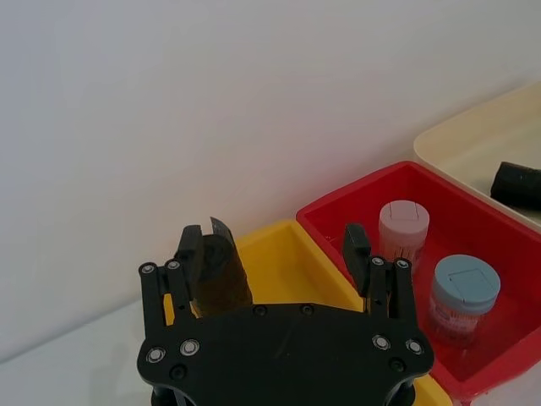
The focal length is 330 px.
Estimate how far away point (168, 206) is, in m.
0.38
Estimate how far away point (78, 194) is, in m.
0.33
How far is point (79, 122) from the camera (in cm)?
29.7
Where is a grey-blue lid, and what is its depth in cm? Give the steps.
Position in the image: (467, 282)
Edges: (456, 311), (474, 257)
Apparent span = √((474 − 456)² + (311 − 257)²) = 57 px
Real span ≈ 5.3 cm
Depth = focal length × real span ÷ apparent span = 330 × 5.3 ÷ 57 = 30.7 cm
